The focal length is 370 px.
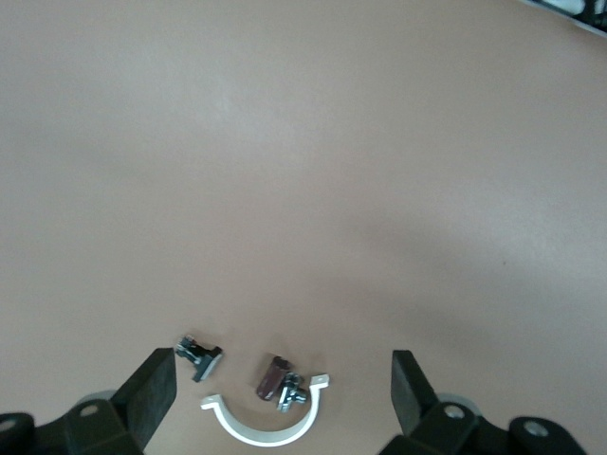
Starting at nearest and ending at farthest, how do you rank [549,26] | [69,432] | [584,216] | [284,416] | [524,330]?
[69,432] < [549,26] < [584,216] < [524,330] < [284,416]

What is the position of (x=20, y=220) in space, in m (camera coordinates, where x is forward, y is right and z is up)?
(0.546, -0.429, 0.017)

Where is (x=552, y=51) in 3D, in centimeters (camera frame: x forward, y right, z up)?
(46.2, 31.2, 22.8)

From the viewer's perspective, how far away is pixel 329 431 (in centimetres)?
57.2

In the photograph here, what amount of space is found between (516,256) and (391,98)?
0.279m

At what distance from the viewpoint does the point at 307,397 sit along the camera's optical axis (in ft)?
1.851

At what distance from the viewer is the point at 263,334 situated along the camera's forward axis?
1.813 feet

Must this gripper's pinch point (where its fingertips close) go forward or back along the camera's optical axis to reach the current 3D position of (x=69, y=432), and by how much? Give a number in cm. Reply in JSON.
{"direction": "back", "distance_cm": 6.8}

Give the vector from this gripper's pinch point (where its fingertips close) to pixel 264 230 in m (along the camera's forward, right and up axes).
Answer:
(0.361, -0.050, 0.063)

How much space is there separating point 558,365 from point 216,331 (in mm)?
506

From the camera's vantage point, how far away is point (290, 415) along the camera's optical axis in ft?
1.879

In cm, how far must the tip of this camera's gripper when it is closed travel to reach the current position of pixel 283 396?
42.7

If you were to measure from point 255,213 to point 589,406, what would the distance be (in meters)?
0.565

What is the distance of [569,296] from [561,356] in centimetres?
9.2

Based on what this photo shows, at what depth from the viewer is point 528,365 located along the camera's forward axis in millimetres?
534

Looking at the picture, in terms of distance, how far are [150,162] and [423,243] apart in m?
0.401

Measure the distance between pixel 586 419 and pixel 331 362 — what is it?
1.268 ft

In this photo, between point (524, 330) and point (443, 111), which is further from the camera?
point (524, 330)

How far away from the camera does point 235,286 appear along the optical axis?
1.781ft

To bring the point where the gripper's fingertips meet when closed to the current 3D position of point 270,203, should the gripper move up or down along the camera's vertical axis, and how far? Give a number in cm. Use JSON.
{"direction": "up", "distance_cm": 10.2}

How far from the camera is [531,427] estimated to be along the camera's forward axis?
3.82 inches

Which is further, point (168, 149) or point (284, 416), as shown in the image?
point (284, 416)

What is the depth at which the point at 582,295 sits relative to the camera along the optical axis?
51.1cm

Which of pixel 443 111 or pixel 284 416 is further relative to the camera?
pixel 284 416

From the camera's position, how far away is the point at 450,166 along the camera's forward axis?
49.3cm

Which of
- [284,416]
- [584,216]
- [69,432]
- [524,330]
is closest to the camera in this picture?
[69,432]

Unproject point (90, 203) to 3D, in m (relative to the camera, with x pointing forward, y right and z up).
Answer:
(0.535, -0.317, 0.041)
